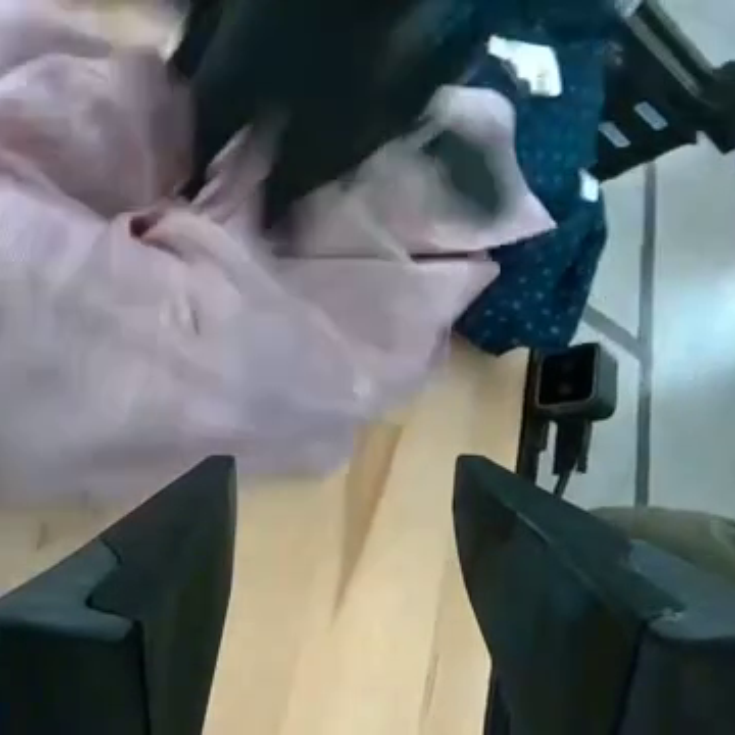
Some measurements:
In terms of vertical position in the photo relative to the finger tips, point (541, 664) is further down.
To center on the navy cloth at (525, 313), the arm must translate right.
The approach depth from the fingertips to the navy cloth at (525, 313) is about 297 millimetres.
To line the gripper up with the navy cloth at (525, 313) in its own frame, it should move 132 millimetres right and 48 millimetres down.
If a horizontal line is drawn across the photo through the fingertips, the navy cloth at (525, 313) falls above it.
